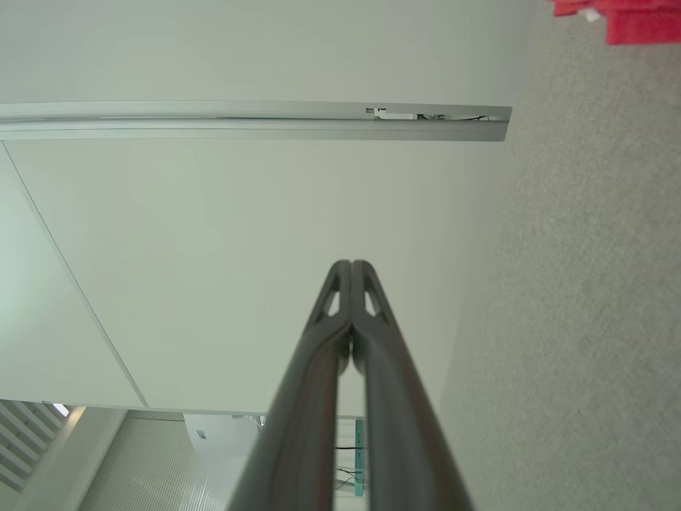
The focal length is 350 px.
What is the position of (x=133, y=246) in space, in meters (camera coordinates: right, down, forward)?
(-0.499, -0.022, 0.856)

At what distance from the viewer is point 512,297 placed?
306 millimetres

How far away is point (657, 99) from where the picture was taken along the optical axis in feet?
0.48

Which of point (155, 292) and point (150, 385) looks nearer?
point (155, 292)

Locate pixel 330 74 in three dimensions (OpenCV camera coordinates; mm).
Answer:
(-18, -320, 611)

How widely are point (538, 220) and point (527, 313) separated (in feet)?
0.25

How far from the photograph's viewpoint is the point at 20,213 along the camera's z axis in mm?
820

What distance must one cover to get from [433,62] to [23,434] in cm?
303.0

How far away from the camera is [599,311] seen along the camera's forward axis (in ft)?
0.62

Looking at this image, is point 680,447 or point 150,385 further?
point 150,385

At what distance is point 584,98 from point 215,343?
1.05 meters

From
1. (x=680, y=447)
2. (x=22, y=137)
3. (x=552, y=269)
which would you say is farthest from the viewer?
(x=22, y=137)

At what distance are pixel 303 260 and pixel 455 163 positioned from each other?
0.41m

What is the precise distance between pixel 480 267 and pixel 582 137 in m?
0.22

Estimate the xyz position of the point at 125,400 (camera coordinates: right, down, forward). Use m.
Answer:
(-0.757, 0.510, 1.240)

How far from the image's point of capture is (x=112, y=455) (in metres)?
2.40

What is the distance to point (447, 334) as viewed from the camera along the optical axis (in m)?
0.97

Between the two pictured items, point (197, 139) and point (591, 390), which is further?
point (197, 139)

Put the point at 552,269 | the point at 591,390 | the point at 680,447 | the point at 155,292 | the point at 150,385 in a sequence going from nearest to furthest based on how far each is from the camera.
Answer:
the point at 680,447
the point at 591,390
the point at 552,269
the point at 155,292
the point at 150,385

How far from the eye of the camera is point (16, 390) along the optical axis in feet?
4.16

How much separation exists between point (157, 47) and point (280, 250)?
0.46 meters

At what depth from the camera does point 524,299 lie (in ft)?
0.92

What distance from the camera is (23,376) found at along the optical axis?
1.21m
